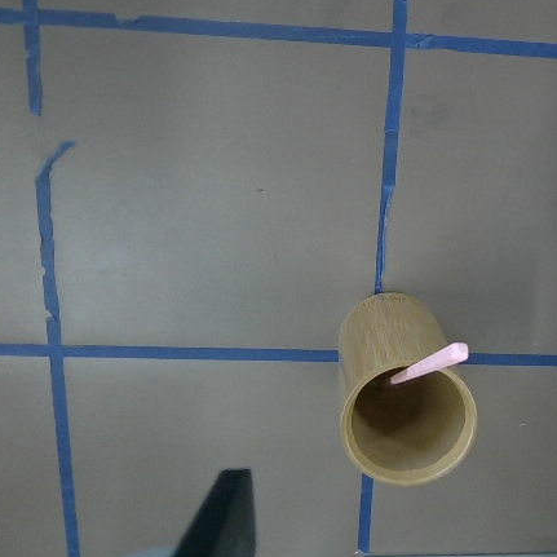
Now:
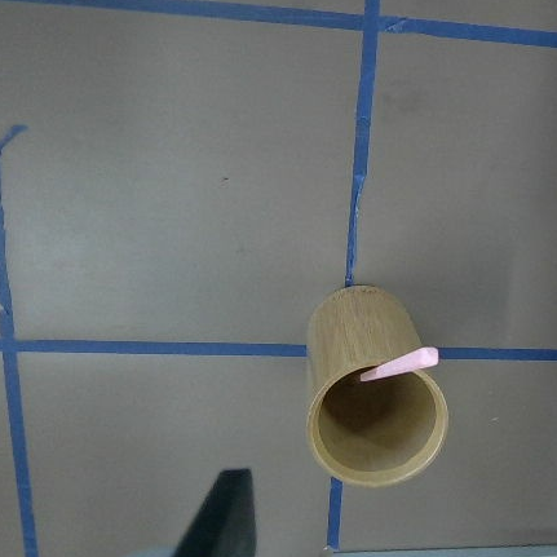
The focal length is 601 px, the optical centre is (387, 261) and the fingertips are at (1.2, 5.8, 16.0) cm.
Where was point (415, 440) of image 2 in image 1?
[445, 440]
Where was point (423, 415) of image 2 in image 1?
[452, 416]
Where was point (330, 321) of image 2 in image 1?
[361, 325]
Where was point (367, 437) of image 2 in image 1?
[398, 439]
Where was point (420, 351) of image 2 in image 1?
[450, 347]
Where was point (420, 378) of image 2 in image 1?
[449, 378]
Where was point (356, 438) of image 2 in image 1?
[387, 440]
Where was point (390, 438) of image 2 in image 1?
[421, 439]
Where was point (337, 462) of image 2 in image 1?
[370, 461]
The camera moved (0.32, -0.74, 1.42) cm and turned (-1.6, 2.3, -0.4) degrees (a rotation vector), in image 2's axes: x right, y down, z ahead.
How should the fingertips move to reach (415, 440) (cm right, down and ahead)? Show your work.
Same point in image 1: (445, 440)
Lens distortion: small
With the camera's turn undone = (445, 440) rotated by (1.6, -2.3, 0.4) degrees = (419, 422)
Shift in y = 422 - 440 = -18 px
Pixels from centre = 422 - 261 = 161 px
Depth = (focal length * move down - pixels from centre * move ahead) / shift = (601 * (-0.74) - 161 * 1.42) / (-18) = (-444.74 - 228.62) / (-18) = -673.36 / (-18) = 37.4 cm
Right of the camera = (x - centre x) * depth / focal length = (415 - 387) * 37.4 / 601 = 1.7 cm
Down from the camera = (y - centre y) * depth / focal length = (440 - 261) * 37.4 / 601 = 11.1 cm
Offset = (right, down, depth) - fingertips = (1.7, 11.1, 37.4) - (1.2, 5.8, 16.0) = (0.5, 5.3, 21.4) cm
Would the fingertips close on that exact spot? no
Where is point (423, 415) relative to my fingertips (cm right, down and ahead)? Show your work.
Same point in image 1: (452, 416)
Lens distortion: small
With the camera's turn undone = (452, 416) rotated by (1.6, -2.3, 0.4) degrees = (426, 398)
Shift in y = 398 - 415 = -17 px
Pixels from centre = 398 - 261 = 137 px
Depth = (focal length * move down - pixels from centre * move ahead) / shift = (601 * (-0.74) - 137 * 1.42) / (-17) = (-444.74 - 194.54) / (-17) = -639.28 / (-17) = 37.6 cm
Right of the camera = (x - centre x) * depth / focal length = (423 - 387) * 37.6 / 601 = 2.3 cm
Down from the camera = (y - centre y) * depth / focal length = (415 - 261) * 37.6 / 601 = 9.6 cm
Offset = (right, down, depth) - fingertips = (2.3, 9.6, 37.6) - (1.2, 5.8, 16.0) = (1.1, 3.8, 21.6) cm
Would the fingertips close on that exact spot? no
